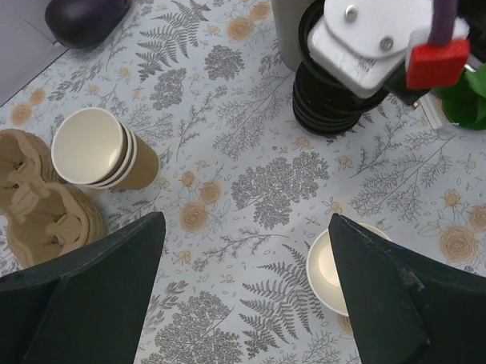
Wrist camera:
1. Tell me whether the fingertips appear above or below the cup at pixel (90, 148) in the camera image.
Below
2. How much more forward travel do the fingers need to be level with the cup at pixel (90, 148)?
0.173 m
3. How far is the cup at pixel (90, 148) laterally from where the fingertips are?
Left 0.180 m
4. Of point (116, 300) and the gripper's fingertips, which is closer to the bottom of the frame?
Point (116, 300)
